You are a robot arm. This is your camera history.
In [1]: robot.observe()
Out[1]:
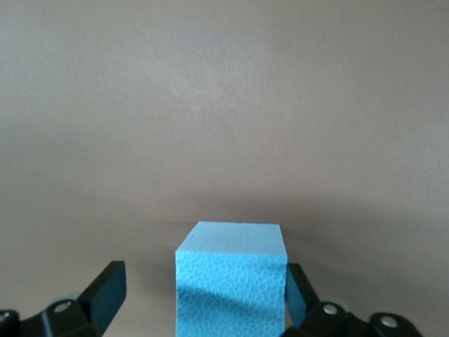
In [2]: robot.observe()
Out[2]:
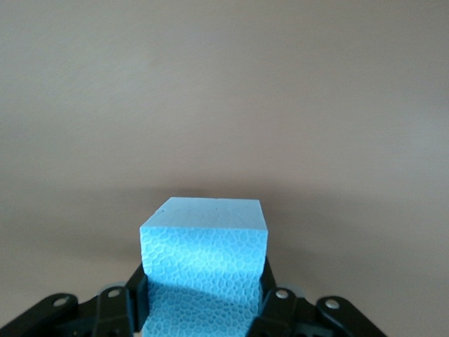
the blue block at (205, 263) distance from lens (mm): 128
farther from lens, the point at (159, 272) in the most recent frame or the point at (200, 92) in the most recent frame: point at (200, 92) in the most recent frame
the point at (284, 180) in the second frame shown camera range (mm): 228
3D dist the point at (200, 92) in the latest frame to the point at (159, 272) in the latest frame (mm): 141
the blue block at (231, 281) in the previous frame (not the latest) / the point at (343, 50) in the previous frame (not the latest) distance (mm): 166
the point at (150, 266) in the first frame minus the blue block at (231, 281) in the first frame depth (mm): 69
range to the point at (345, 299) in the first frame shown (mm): 197
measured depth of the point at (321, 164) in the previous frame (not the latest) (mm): 192
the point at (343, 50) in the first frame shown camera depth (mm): 185
